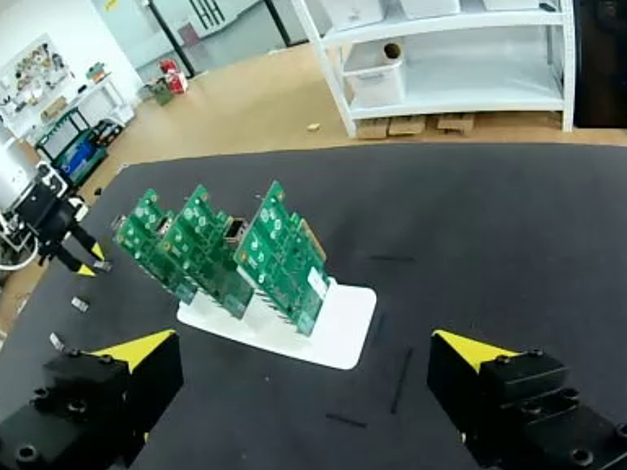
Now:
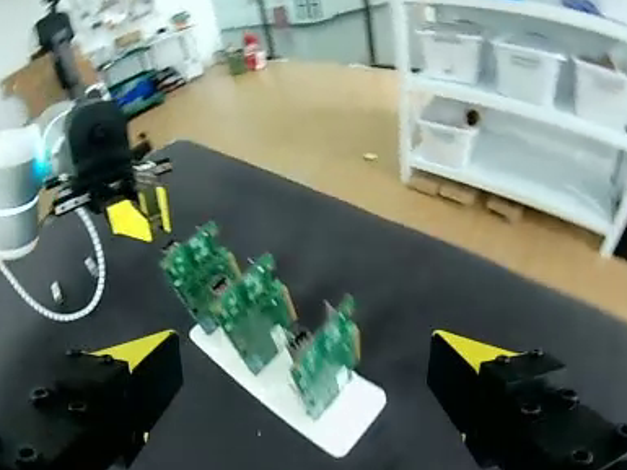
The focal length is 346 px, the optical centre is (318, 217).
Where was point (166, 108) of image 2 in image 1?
[111, 158]
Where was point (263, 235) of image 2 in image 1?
[216, 205]
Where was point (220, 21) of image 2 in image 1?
[134, 60]
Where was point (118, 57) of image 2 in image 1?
[50, 129]
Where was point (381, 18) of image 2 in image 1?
[283, 0]
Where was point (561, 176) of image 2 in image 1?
[499, 76]
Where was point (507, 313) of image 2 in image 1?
[466, 177]
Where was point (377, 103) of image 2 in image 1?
[302, 78]
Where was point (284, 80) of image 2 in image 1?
[210, 91]
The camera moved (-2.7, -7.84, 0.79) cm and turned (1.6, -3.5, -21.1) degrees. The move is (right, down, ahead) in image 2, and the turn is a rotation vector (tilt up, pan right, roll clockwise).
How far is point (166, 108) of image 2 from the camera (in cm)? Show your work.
In image 1: (111, 158)
Lens distortion: too large to triangulate
Estimated depth ≈ 336.9 cm
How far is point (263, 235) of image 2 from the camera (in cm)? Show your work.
In image 1: (216, 205)
Lens distortion: small
Corrected for the turn = (216, 205) rotated by (-1.6, 3.5, 21.1) degrees = (247, 183)
Disparity in y = 183 - 235 = -52 px
Pixels from centre = 183 - 217 = -34 px
Depth = (focal length · move down - pixels from centre · move ahead) / disparity = (346 · (-7.84) - (-34) · 0.79) / (-52) = (-2712.64 - (-26.86)) / (-52) = -2685.78 / (-52) = 51.6 cm
